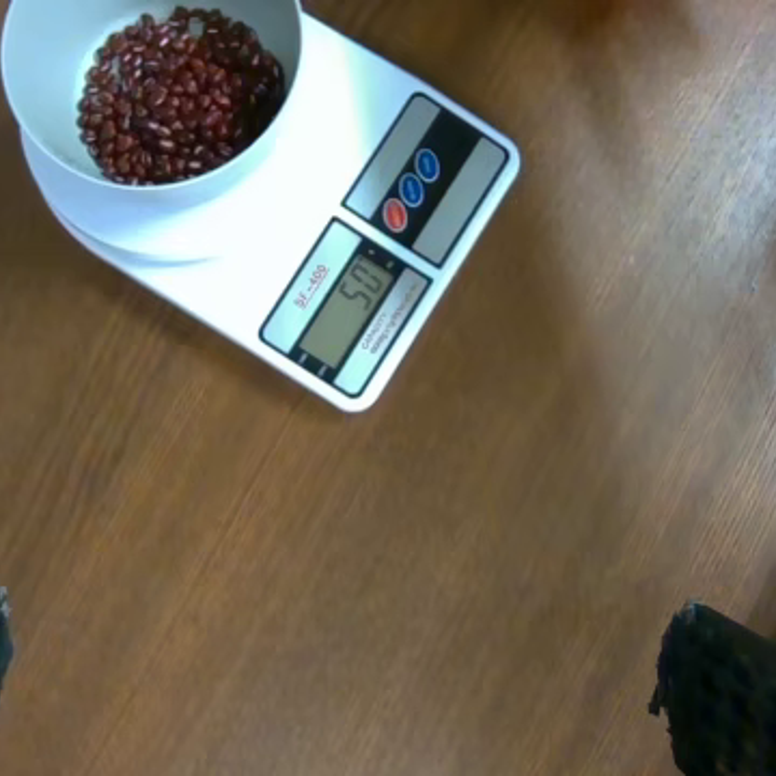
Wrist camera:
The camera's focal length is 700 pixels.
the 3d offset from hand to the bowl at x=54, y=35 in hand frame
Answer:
12.4 centimeters left; 7.7 centimeters up; 26.0 centimeters forward.
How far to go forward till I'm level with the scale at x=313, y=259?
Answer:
24.8 centimeters.
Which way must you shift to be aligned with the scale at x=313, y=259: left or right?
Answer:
Left.
